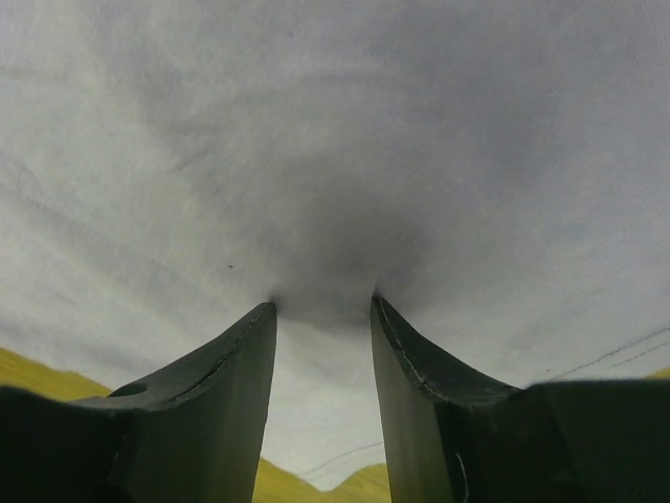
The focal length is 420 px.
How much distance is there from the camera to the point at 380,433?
212 millimetres

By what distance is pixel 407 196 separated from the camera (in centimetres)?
12.1

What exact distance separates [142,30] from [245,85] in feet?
0.088

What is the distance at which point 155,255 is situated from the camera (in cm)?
14.9

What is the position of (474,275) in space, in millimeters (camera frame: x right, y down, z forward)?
(45, 7, 136)

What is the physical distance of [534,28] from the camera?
89 mm

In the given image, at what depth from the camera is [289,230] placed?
0.438 ft

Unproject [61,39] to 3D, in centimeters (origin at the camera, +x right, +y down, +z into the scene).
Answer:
(-7.0, -5.4, 10.3)

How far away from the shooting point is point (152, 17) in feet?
0.319

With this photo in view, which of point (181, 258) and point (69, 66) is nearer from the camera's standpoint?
point (69, 66)

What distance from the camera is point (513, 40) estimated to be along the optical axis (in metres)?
0.091

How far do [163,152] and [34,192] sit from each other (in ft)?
0.176

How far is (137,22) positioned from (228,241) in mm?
67

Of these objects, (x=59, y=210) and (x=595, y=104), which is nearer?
(x=595, y=104)

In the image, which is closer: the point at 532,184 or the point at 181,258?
the point at 532,184

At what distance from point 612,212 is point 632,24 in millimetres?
49

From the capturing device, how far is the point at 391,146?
111mm
